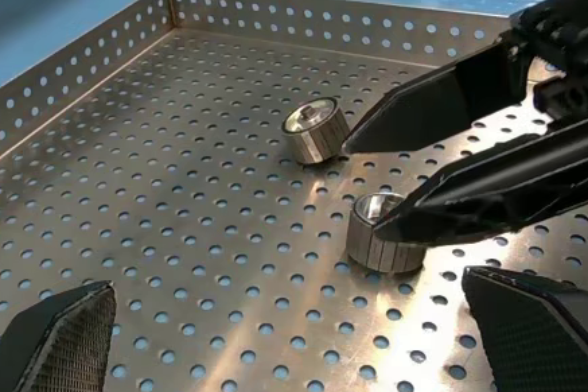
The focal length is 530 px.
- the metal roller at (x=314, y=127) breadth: 3.2 cm
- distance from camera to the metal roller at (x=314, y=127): 28.2 cm
